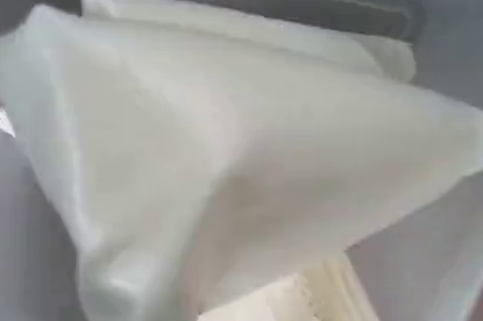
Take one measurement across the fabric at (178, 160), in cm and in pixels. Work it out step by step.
Real size ≈ 12.3 cm
Edges: (35, 9), (286, 274)
Apparent size = √((286 - 35)² + (274 - 9)²) = 365 px
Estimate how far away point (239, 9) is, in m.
0.23
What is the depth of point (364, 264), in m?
0.25
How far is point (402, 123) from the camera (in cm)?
13.7
